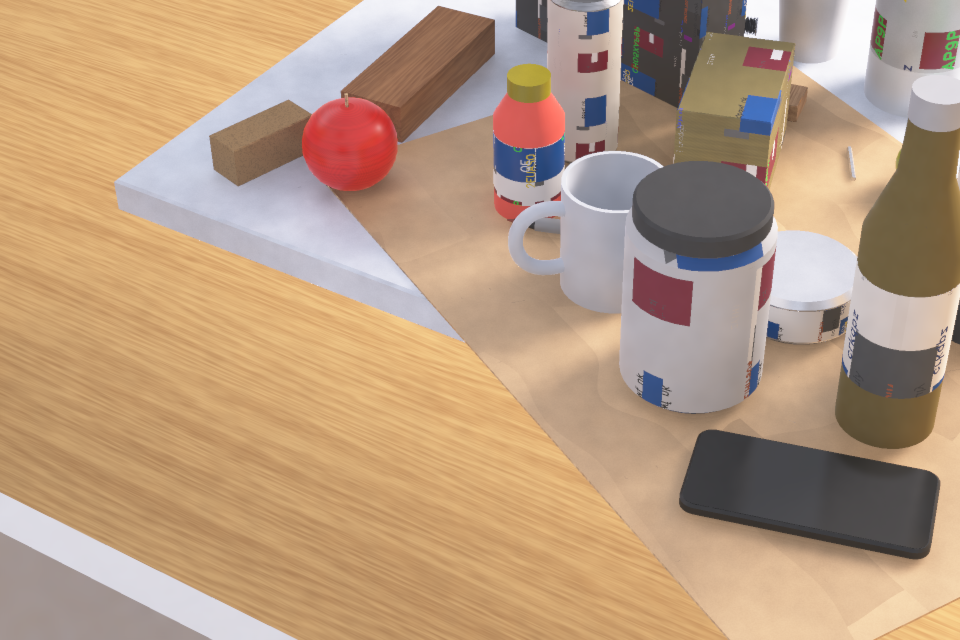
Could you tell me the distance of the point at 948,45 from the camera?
1.286 metres

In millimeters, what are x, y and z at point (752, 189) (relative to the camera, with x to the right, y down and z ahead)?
(160, -77, 1015)

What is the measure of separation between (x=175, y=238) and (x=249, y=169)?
40.11 inches

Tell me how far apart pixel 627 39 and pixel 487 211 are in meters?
0.209

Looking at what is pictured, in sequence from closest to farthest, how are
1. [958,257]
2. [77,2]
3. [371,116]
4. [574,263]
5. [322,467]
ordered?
[958,257]
[574,263]
[371,116]
[322,467]
[77,2]

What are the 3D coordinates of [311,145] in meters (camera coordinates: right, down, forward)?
(-0.119, -0.123, 1.225)

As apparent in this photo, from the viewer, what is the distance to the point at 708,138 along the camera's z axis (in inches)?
47.10

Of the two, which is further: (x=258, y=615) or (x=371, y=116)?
(x=258, y=615)

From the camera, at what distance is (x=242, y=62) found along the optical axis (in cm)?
260.9

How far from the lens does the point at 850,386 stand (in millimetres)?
1027

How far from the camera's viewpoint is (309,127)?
1230 mm

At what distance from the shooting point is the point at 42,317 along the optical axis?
2.134 m

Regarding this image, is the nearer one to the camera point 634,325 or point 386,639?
point 634,325

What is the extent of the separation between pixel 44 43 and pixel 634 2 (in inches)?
61.75

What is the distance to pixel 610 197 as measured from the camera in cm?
116.6

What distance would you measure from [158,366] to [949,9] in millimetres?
1110

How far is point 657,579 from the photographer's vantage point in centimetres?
177.9

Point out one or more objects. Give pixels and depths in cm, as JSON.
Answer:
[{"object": "bottle", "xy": [527, 142], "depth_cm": 118.0}, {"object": "box", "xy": [736, 104], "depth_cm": 119.4}]
